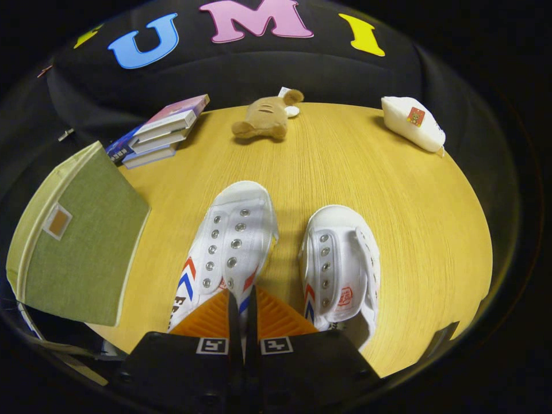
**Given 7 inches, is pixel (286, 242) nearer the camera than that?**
No

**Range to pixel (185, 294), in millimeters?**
123 millimeters

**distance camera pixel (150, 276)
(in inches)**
8 inches

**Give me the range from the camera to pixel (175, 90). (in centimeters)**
52 centimeters

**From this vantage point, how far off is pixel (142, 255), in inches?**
9 inches

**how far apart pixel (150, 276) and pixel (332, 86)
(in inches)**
31 inches

